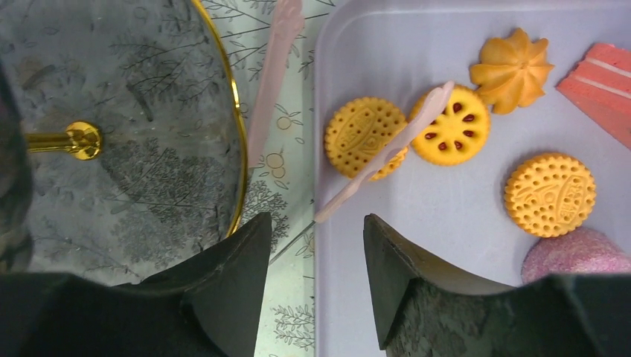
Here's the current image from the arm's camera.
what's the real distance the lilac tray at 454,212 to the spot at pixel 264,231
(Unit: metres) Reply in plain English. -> The real-world distance between the lilac tray at 454,212 and the spot at pixel 264,231 is approximately 0.124 m.
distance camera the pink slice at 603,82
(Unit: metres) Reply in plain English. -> The camera depth at the pink slice at 603,82 is 0.166 m.
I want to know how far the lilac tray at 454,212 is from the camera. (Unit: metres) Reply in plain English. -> The distance between the lens and the lilac tray at 454,212 is 0.197 m.
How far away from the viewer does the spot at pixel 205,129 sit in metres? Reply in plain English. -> The spot at pixel 205,129 appears at a camera distance of 0.201 m.
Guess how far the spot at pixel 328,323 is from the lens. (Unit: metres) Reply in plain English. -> The spot at pixel 328,323 appears at a camera distance of 0.217 m.
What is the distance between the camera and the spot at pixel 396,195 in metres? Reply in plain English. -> Measured from the camera, the spot at pixel 396,195 is 0.198 m away.
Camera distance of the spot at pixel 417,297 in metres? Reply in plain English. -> In camera coordinates, the spot at pixel 417,297 has a depth of 0.068 m.
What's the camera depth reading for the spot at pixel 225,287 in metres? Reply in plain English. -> The range from the camera to the spot at pixel 225,287 is 0.078 m.
